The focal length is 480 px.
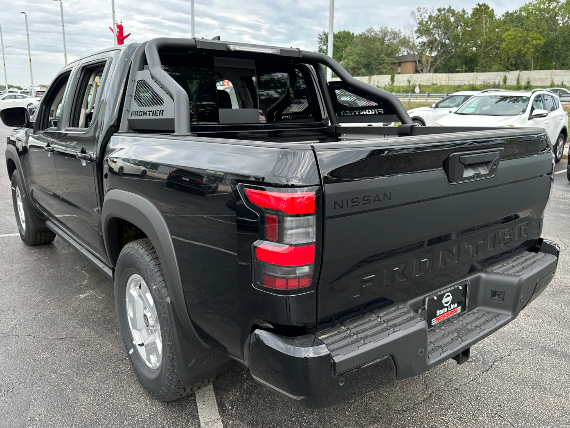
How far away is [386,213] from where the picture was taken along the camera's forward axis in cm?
188

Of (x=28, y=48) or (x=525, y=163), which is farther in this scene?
(x=28, y=48)

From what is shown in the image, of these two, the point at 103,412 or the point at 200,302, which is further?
the point at 103,412

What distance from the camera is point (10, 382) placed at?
290 cm

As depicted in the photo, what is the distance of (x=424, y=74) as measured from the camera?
237 ft

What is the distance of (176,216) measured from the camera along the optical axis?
86.4 inches

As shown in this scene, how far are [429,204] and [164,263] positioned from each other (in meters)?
1.24

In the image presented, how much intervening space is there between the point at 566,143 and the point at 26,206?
52.4 ft

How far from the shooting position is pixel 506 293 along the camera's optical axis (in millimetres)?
2467

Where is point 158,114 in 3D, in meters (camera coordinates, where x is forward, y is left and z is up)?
(2.75, 0.73, 0.57)

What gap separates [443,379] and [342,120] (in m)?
2.25

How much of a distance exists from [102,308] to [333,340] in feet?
8.80

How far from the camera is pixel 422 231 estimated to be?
204 cm

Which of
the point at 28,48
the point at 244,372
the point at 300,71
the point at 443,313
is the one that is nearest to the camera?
the point at 443,313

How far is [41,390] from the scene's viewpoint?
2.82m

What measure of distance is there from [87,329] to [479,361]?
277cm

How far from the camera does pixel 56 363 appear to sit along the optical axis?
10.2ft

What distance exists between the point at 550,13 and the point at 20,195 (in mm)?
93002

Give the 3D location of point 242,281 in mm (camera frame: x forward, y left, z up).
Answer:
(1864, 163, -264)

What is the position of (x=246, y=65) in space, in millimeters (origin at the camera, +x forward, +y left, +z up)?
(3458, 278, 1075)

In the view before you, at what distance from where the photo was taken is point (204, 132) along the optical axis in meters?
3.18

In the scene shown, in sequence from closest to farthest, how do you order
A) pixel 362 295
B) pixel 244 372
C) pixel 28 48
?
pixel 362 295, pixel 244 372, pixel 28 48
